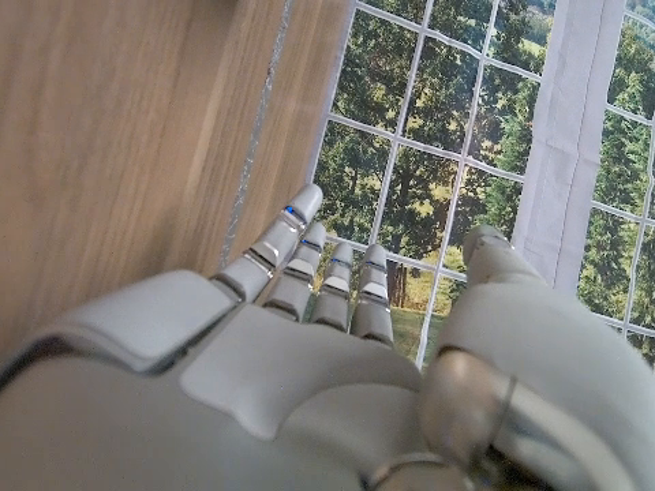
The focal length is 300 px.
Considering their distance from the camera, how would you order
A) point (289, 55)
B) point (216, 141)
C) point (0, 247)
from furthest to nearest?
point (289, 55)
point (216, 141)
point (0, 247)

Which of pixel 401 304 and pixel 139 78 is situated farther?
pixel 401 304

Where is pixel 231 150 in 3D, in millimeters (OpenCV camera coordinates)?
(-73, -68, 247)

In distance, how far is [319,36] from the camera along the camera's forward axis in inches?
16.36

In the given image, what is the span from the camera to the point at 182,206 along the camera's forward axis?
0.653 ft

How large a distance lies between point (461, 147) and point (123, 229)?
0.56 metres

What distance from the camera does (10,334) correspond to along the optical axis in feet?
0.38

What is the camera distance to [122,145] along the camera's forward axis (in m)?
0.14

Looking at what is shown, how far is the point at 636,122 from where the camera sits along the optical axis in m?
0.57

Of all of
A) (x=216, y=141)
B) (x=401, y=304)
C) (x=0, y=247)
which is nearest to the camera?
(x=0, y=247)

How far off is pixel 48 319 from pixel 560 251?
69.3 centimetres

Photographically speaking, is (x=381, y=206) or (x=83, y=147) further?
(x=381, y=206)

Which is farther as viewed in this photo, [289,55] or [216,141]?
[289,55]

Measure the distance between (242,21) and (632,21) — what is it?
0.85m

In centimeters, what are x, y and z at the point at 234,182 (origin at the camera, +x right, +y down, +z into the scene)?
(-7.7, -4.9, 26.4)

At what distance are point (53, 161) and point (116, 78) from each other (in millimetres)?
40

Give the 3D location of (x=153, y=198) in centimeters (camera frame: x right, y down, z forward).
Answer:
(-9.1, -2.3, 17.0)

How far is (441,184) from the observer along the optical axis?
1.806 ft

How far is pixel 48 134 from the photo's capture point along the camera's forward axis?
0.369 feet

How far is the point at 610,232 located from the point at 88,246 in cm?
77.5

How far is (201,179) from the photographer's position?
0.695 ft

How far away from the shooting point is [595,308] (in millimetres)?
533

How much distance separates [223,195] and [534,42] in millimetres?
687
